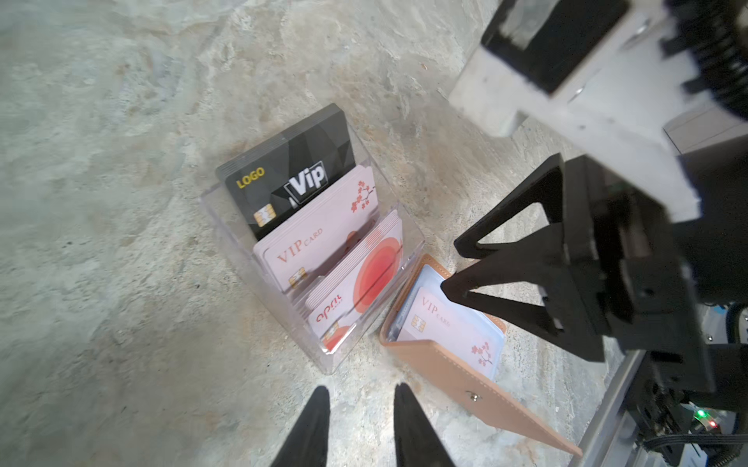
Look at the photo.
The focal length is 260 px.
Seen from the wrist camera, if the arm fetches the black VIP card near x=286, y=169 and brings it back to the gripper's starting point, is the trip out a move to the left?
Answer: yes
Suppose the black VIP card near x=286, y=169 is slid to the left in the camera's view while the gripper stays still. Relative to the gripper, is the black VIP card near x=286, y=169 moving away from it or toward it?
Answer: away from it
